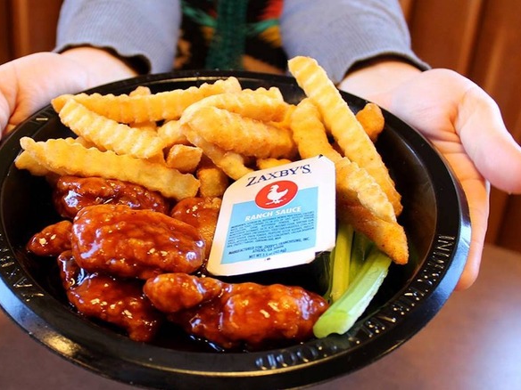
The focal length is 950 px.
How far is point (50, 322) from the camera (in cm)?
36.0
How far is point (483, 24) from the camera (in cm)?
65.8
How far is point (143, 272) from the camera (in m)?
0.39
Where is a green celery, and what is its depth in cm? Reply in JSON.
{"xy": [354, 296], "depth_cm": 38.6}
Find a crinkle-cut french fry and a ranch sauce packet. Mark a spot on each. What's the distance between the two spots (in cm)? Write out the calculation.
Crinkle-cut french fry: pixel (148, 102), depth ≈ 46.4 cm
Ranch sauce packet: pixel (276, 218), depth ≈ 41.9 cm
Difference across the image ≈ 8.2 cm
Depth difference = 46.4 - 41.9 = 4.5 cm
Distance = √(difference across the image² + depth difference²) = √(8.2² + 4.5²) = 9.4 cm
